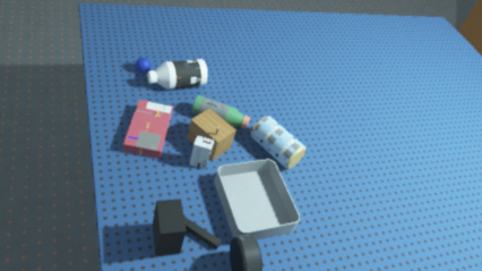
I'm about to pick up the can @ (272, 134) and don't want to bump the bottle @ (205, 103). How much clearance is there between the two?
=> About 20 mm.
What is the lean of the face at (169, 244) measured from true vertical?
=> About 0°.
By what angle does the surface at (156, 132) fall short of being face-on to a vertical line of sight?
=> About 0°.
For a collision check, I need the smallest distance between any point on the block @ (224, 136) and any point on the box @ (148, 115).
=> About 49 mm.
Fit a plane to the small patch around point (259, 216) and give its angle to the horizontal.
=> About 0°.
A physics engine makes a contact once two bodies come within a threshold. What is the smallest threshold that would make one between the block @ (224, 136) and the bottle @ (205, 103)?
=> About 14 mm.
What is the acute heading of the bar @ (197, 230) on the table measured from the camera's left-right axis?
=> About 30°.
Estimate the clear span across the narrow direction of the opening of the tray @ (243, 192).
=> About 133 mm.
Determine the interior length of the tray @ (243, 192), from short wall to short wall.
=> About 159 mm.
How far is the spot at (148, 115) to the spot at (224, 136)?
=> About 187 mm.
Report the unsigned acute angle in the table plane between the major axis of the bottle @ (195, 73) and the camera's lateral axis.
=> About 23°.
